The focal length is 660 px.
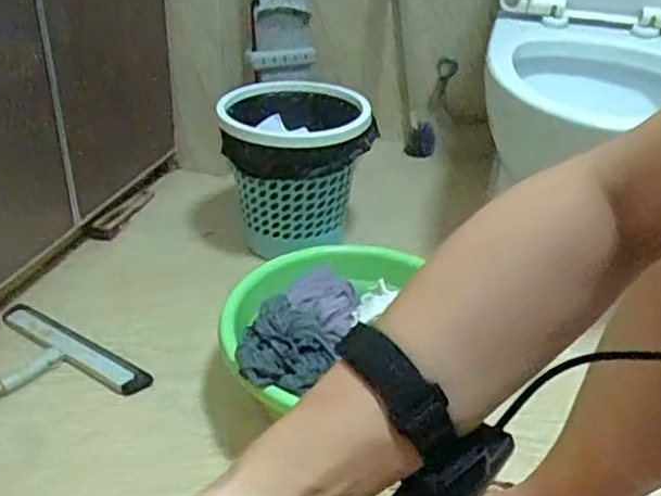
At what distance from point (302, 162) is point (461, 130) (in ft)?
2.19

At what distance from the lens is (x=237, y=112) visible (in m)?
1.14

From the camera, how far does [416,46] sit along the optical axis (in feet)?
4.67

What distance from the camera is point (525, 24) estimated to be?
3.847 ft

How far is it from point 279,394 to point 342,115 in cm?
61.4

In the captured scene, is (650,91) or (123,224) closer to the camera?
(650,91)

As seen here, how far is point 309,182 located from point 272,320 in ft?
1.09

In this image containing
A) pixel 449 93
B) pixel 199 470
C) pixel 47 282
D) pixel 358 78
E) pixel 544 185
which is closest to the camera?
pixel 544 185

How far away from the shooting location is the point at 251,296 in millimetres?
900

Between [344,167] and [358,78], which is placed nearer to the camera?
[344,167]

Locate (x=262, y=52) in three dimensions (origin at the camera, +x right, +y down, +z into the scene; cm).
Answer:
(-12.7, -36.1, 121.9)

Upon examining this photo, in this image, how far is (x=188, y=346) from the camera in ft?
3.30

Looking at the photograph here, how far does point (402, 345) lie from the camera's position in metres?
0.32

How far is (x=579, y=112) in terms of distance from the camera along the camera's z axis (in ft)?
3.69

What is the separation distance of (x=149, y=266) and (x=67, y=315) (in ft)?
0.65

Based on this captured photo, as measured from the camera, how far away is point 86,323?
1006 millimetres

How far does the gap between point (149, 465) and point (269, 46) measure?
0.78 metres

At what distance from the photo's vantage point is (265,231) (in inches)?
45.44

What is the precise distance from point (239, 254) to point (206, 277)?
0.271 ft

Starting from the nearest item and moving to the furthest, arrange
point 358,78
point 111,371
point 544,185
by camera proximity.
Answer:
point 544,185 → point 111,371 → point 358,78

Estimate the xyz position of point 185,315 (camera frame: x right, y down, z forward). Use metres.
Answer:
(-0.234, 0.108, 1.059)

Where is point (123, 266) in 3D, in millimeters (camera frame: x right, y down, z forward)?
(-369, 33, 1168)

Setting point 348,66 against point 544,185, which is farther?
point 348,66
